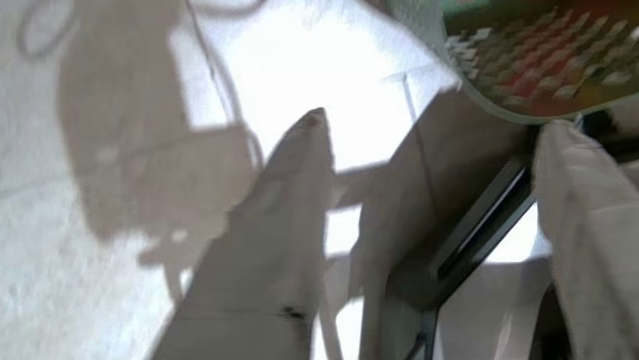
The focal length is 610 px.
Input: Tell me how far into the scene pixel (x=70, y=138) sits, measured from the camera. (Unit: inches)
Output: Approx. 27.5 inches
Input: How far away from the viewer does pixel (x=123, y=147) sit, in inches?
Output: Approx. 27.8 inches
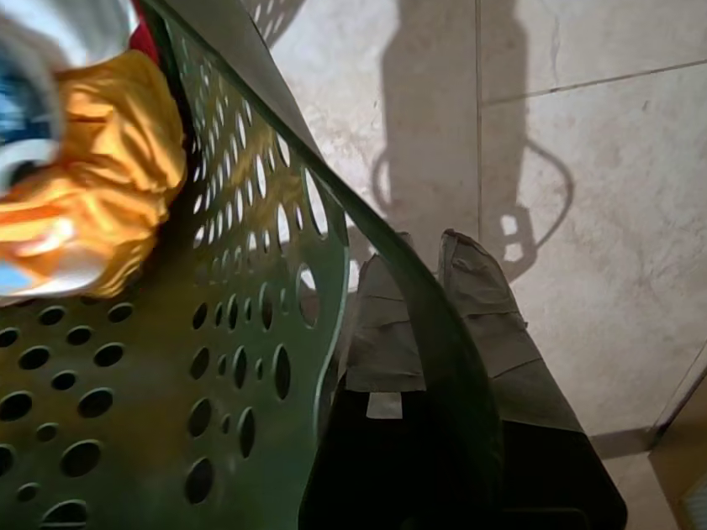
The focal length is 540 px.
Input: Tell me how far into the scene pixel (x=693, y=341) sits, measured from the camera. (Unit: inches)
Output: Approx. 28.1 inches
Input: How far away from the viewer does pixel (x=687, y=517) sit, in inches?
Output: Approx. 35.1 inches
